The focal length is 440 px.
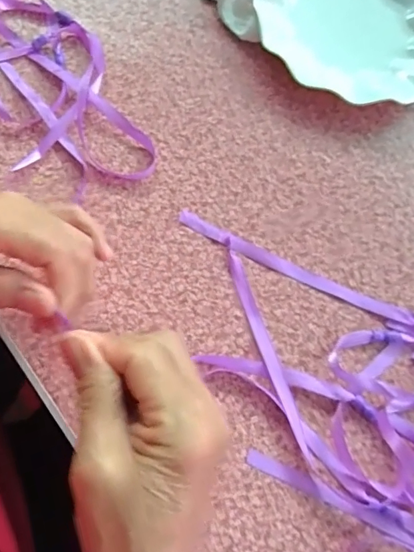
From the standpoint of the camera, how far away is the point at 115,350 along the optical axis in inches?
8.58

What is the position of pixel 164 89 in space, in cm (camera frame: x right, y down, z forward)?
(-3.8, -16.7, 37.1)

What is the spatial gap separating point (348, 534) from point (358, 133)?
0.992 feet

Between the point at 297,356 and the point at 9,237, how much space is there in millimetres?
224

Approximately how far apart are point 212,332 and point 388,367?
0.132 m

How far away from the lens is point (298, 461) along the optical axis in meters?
0.330

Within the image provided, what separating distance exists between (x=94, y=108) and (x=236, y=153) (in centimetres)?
12.8

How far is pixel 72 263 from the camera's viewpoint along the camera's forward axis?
0.229 metres

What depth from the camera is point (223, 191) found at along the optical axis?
361 mm

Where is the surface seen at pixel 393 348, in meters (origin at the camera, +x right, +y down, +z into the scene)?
(0.136, 0.051, 0.356)

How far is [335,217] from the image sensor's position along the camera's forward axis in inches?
14.64

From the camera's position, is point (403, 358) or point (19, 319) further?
point (403, 358)

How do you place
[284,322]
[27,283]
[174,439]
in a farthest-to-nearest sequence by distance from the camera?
[284,322] → [27,283] → [174,439]

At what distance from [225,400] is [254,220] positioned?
138mm

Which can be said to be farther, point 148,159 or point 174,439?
point 148,159

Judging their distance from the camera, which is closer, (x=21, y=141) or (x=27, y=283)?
(x=27, y=283)

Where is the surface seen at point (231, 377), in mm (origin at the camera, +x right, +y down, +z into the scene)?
(16, 70, 333)

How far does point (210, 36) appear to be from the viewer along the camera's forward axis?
390mm

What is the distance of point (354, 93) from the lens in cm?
38.2

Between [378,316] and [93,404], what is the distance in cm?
23.5

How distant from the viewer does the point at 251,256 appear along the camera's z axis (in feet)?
1.160

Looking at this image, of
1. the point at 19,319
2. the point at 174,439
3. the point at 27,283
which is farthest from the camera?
the point at 19,319

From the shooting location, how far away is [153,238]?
34.5cm
